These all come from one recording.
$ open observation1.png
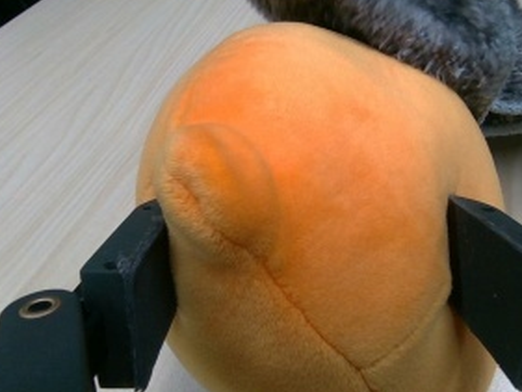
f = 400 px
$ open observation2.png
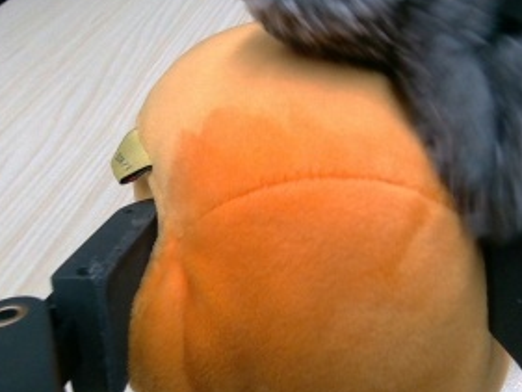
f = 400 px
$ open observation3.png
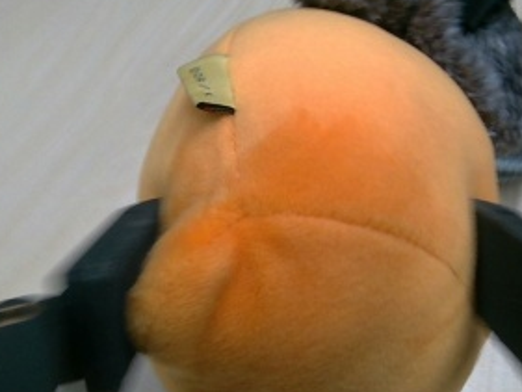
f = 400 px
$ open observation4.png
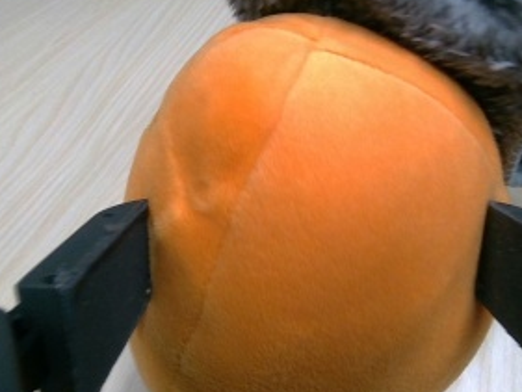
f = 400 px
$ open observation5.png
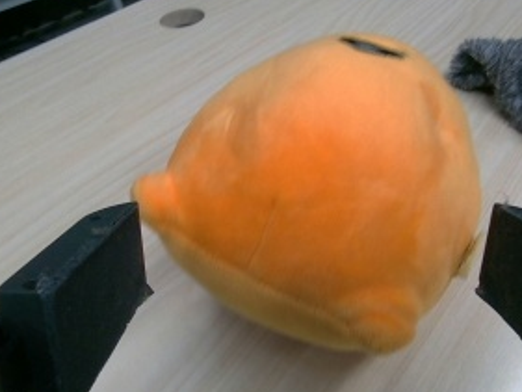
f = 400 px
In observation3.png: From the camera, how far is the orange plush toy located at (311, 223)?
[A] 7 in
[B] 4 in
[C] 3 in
[C]
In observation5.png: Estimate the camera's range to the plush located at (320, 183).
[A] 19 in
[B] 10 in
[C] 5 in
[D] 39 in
[C]
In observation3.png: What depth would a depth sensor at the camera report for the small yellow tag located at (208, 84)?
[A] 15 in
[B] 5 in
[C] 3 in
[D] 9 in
[C]
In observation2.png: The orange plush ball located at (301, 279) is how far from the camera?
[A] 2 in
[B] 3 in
[B]
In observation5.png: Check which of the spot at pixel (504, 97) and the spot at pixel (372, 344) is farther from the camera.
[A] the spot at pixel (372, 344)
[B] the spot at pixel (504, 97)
[B]
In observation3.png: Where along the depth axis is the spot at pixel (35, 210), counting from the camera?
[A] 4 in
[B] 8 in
[B]
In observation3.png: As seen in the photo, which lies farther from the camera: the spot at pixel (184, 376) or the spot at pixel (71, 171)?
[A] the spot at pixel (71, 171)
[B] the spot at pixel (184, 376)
[A]
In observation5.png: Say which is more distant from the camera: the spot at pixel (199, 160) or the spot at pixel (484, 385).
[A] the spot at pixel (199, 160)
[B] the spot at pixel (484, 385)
[B]
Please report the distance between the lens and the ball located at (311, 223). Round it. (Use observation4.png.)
3 in
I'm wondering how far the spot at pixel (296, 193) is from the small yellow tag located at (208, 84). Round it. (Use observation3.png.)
1 in
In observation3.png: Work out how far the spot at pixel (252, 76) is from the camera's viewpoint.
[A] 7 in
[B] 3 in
[B]
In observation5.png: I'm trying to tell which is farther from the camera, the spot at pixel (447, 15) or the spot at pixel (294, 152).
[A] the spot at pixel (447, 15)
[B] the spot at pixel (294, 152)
[A]
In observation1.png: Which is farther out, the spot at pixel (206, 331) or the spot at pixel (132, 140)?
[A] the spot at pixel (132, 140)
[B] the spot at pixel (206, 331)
[A]
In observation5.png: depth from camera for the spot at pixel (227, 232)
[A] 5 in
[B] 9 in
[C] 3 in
[A]
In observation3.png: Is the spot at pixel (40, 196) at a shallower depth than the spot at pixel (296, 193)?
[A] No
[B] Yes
[A]
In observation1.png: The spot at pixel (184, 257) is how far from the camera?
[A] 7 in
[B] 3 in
[B]
